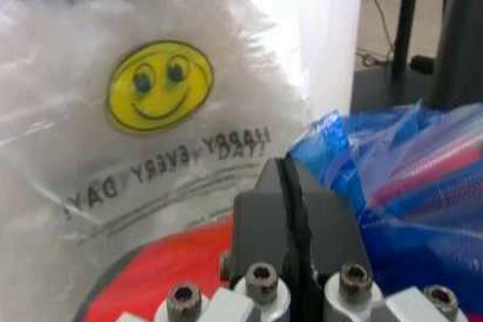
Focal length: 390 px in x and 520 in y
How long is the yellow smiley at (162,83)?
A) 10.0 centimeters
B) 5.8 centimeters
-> A)
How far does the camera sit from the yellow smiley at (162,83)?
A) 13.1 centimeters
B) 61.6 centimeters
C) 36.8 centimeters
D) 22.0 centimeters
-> C)
